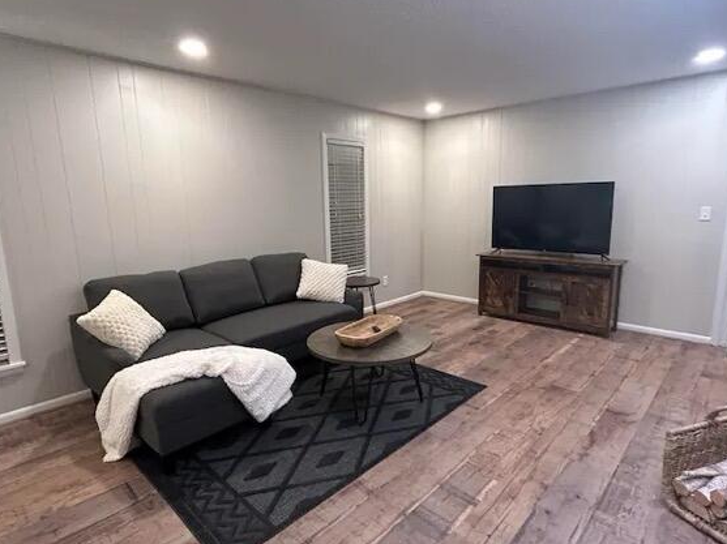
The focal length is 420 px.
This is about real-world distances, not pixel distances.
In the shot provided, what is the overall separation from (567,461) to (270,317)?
223cm

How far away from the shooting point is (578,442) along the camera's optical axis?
2.37 m

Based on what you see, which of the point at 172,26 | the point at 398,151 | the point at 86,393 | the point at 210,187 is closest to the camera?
the point at 172,26

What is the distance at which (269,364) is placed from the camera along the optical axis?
2.49 m

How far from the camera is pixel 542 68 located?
3.37 meters

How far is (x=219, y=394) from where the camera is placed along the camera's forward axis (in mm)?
2257

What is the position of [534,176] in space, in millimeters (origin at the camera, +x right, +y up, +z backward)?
(1928, 1072, -4687)

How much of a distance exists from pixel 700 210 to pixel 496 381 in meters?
2.52

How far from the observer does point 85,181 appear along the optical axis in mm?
2990

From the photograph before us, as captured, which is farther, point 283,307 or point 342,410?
point 283,307

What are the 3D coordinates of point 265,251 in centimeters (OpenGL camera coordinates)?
(-96, 20, -412)

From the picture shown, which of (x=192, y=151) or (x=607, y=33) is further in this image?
(x=192, y=151)

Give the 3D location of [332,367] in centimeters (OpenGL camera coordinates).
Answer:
(-26, -78, -342)

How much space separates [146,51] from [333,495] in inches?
121

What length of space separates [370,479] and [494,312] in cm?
313

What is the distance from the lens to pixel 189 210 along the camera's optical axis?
3.54 meters

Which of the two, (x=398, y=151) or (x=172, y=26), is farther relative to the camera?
(x=398, y=151)

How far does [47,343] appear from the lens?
2.91 meters

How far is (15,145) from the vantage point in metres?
2.69

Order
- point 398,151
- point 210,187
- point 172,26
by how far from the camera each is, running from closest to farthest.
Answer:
point 172,26 → point 210,187 → point 398,151

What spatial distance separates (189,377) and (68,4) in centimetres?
207

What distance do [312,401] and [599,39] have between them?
3117 mm

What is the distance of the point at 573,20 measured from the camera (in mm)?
2446
